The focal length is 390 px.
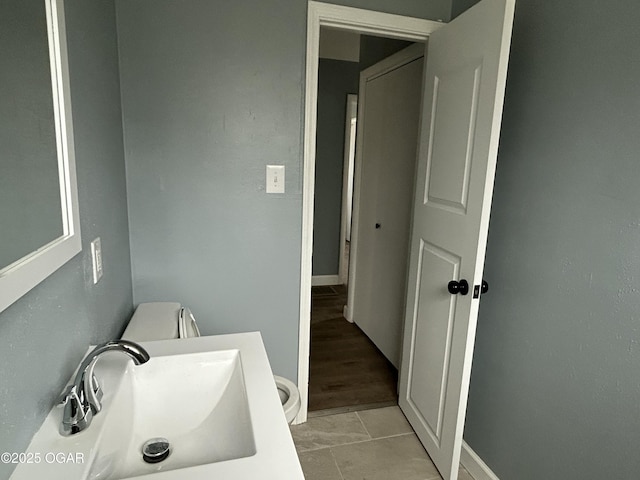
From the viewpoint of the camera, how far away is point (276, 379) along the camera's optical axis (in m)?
1.82

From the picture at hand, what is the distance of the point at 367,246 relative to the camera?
304 cm

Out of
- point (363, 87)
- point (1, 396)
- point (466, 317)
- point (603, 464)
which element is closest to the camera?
point (1, 396)

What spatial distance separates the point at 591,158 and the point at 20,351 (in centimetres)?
152

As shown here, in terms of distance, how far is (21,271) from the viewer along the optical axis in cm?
65

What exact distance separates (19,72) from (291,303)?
1412mm

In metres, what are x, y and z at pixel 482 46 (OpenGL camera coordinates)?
(0.59, 0.70, -1.42)

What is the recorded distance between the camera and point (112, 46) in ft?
4.77

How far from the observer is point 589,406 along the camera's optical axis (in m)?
1.21

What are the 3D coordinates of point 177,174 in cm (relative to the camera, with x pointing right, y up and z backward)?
(-61, 28, -167)

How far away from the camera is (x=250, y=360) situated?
107 cm

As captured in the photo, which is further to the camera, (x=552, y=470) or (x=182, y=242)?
(x=182, y=242)

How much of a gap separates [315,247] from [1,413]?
12.0 feet

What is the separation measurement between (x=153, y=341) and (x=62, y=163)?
0.58m

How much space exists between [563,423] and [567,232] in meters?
0.63

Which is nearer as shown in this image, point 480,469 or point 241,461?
point 241,461

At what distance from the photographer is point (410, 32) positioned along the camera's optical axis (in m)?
1.82

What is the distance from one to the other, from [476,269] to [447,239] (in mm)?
236

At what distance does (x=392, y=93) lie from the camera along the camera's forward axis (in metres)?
2.53

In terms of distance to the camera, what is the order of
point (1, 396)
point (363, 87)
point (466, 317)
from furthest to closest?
1. point (363, 87)
2. point (466, 317)
3. point (1, 396)

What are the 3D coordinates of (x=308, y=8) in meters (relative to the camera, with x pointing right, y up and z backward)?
(-0.05, 0.98, -1.67)

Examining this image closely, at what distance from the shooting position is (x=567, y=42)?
128 centimetres

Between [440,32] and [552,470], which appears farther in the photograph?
[440,32]
